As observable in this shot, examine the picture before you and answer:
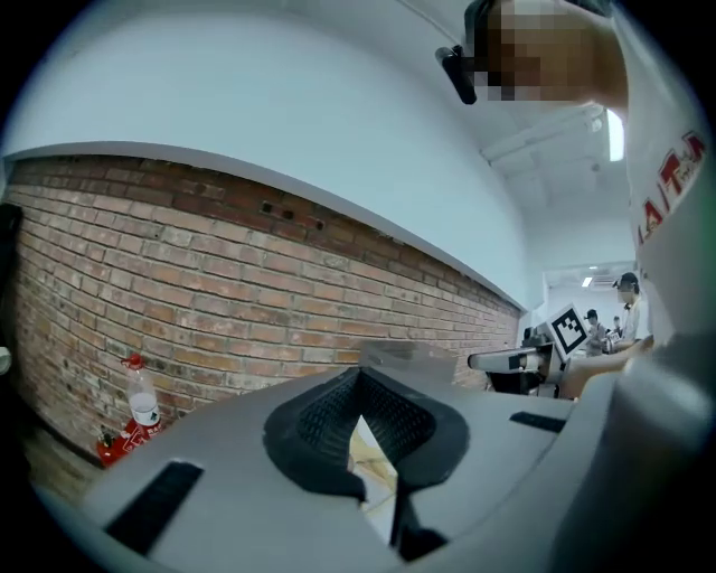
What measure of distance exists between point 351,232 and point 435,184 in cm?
51.6

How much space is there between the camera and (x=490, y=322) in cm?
132.9

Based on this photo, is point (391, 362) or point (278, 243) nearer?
point (391, 362)

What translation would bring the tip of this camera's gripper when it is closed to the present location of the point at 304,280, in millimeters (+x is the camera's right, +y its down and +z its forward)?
(-190, -73, 459)

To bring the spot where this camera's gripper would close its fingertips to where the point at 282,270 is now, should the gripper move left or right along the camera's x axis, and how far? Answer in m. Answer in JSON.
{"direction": "left", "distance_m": 0.257}

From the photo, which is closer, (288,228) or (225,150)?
(225,150)

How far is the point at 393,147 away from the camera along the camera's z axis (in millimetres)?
607

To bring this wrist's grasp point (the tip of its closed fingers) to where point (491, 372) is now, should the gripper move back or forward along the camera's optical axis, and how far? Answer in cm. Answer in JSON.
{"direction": "forward", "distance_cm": 8.3}

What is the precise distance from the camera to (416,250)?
2.754 feet

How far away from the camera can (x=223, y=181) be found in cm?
43.0

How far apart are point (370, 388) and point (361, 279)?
0.59 meters

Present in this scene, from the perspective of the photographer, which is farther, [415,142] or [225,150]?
[415,142]

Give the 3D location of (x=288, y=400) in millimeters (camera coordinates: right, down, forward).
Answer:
(-33, 54, 68)

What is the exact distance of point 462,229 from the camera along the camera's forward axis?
2.724 ft

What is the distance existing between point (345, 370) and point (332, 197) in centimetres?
52.2

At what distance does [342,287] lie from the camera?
637mm

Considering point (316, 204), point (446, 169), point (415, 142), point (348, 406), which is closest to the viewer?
point (348, 406)

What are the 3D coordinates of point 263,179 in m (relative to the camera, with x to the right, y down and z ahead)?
(-0.292, -0.331, 0.435)

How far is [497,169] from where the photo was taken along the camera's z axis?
1.42 metres

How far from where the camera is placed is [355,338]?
653 mm

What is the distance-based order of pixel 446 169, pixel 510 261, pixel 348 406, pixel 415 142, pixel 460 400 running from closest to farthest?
pixel 460 400 < pixel 348 406 < pixel 415 142 < pixel 446 169 < pixel 510 261

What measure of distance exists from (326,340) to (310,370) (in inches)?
4.91

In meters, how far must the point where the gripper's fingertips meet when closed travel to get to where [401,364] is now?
0.41

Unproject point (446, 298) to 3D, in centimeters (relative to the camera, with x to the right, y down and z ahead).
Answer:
(54.4, 7.5, 96.0)

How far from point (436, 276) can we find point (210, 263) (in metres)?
1.03

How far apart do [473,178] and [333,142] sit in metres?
1.14

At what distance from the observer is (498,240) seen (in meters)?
1.15
